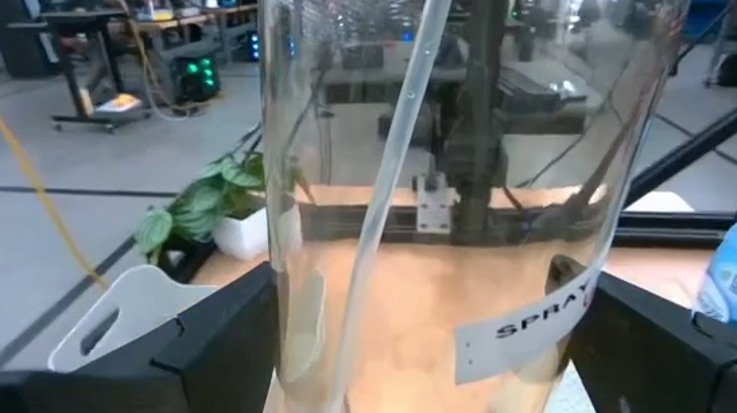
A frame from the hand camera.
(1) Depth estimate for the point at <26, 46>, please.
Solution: 177.6 in from the camera.
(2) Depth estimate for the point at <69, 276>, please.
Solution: 77.0 in from the camera.
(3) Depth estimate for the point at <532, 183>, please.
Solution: 2.6 in from the camera.
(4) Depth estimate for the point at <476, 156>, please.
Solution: 2.5 in from the camera.
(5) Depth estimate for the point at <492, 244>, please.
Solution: 2.7 in from the camera.
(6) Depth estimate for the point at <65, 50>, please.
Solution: 137.2 in from the camera.
